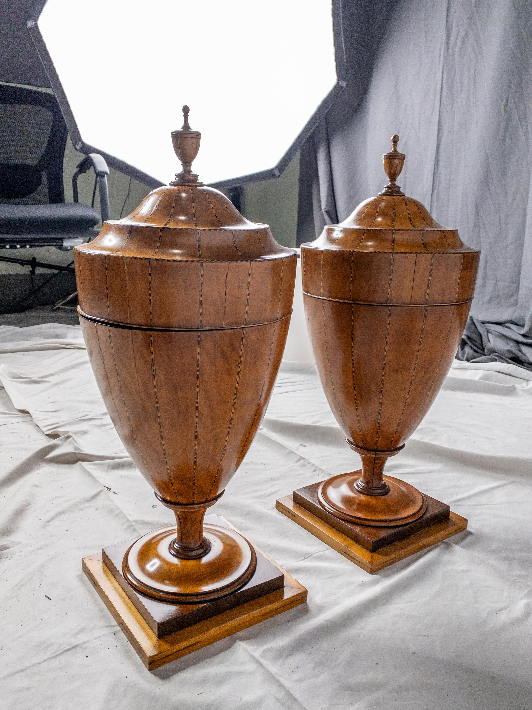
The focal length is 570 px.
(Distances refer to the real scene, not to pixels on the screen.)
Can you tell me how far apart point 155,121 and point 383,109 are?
98 centimetres

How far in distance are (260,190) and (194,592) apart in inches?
122

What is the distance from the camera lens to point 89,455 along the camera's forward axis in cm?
121

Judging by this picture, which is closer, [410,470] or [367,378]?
[367,378]

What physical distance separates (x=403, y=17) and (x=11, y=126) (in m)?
1.81

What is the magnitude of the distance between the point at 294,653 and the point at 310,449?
2.08 ft

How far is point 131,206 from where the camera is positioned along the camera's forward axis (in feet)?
12.0

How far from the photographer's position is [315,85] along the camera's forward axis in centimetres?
234

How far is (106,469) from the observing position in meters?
1.17

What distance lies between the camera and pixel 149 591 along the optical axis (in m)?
0.70

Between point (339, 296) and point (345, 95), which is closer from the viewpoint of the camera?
point (339, 296)

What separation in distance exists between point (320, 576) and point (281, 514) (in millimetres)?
183

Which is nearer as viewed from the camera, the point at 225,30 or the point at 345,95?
the point at 225,30

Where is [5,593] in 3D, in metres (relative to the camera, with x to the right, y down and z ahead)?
(-0.36, 0.32, 0.78)

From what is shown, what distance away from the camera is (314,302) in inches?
33.2

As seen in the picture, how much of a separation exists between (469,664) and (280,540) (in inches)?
13.4

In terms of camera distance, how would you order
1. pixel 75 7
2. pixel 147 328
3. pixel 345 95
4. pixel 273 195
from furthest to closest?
pixel 273 195 > pixel 345 95 > pixel 75 7 > pixel 147 328

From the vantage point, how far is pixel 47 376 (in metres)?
1.77

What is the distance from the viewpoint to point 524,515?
3.34 ft

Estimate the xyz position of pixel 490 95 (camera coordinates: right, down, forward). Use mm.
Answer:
(761, -881, 1936)

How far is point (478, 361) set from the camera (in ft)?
6.55

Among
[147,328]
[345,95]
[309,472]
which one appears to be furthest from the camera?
[345,95]

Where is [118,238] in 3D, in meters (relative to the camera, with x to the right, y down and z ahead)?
(-0.16, -0.12, 0.60)
